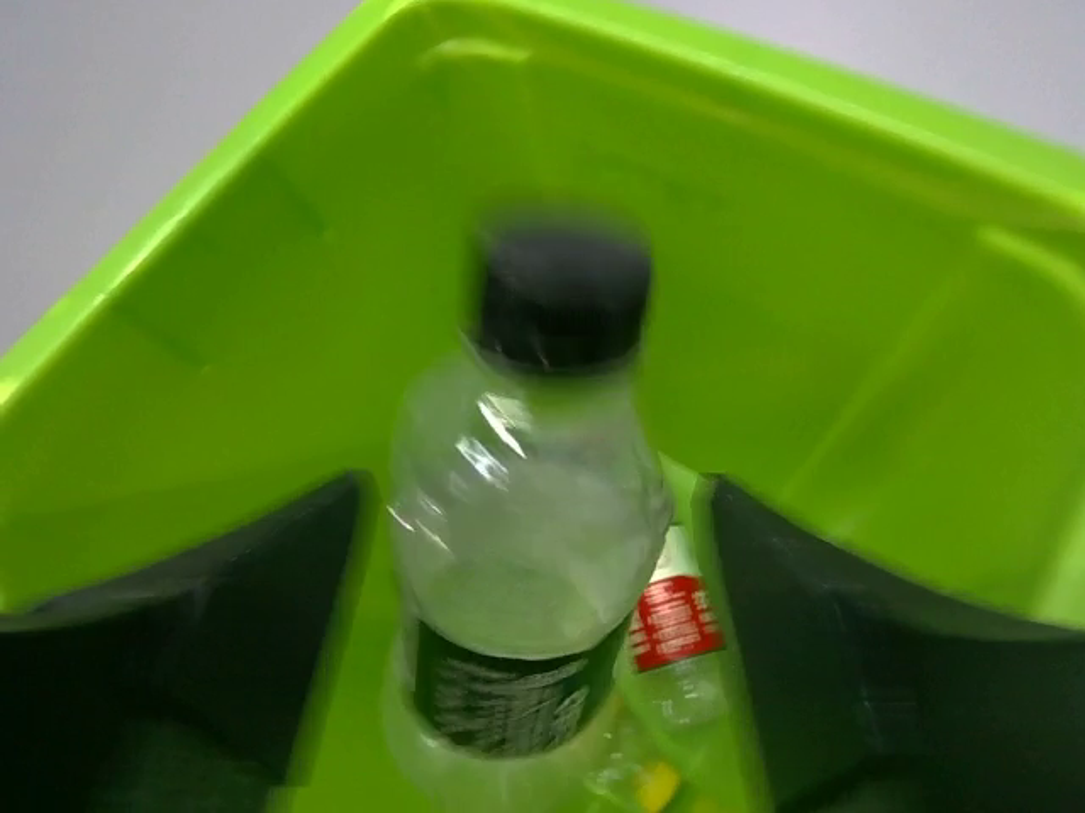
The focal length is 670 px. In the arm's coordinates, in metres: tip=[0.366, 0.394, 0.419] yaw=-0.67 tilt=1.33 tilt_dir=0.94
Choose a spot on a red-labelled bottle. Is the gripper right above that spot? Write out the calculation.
Red-labelled bottle: pixel (675, 624)
Where the gripper would land: (538, 498)
Gap right in the picture ≈ 0.031 m
Gap up in the picture ≈ 0.014 m, ignoring height (the point only appears below the landing spot because of the viewpoint)
Picture right, in the arm's axes = (cos(yaw), sin(yaw)) = (cos(-0.67), sin(-0.67)) = (0.784, -0.621)
Picture up, in the arm's axes = (-sin(yaw), cos(yaw)) = (0.621, 0.784)
Move = gap right × picture right + gap up × picture up = 0.031 × (0.784, -0.621) + 0.014 × (0.621, 0.784) = (0.033, -0.008) m
Target = tip + move = (0.366, 0.394) + (0.033, -0.008) = (0.399, 0.386) m
Distance to move = √(0.033² + (-0.008)²) = 0.034 m
Lined up (within 0.02 m)? 0.034 ≥ 0.02, so no
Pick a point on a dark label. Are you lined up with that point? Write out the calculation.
Dark label: pixel (506, 698)
Where the gripper would land: (538, 498)
Gap right in the picture ≈ -0.016 m
Gap up in the picture ≈ -0.042 m
Picture right, in the arm's axes = (cos(yaw), sin(yaw)) = (cos(-0.67), sin(-0.67)) = (0.784, -0.621)
Picture up, in the arm's axes = (-sin(yaw), cos(yaw)) = (0.621, 0.784)
Move = gap right × picture right + gap up × picture up = -0.016 × (0.784, -0.621) + (-0.042) × (0.621, 0.784) = (-0.039, -0.023) m
Target = tip + move = (0.366, 0.394) + (-0.039, -0.023) = (0.327, 0.371) m
Distance to move = √((-0.039)² + (-0.023)²) = 0.045 m
Lined up (within 0.02 m)? 0.045 ≥ 0.02, so no
